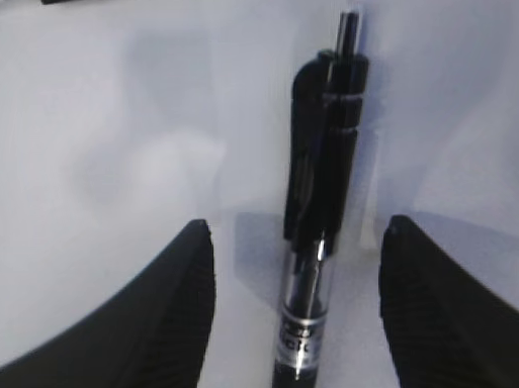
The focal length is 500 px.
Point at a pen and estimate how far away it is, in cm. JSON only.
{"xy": [331, 84], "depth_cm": 10.5}
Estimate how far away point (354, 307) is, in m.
0.133
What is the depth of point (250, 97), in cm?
11.8
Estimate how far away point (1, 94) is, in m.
0.127
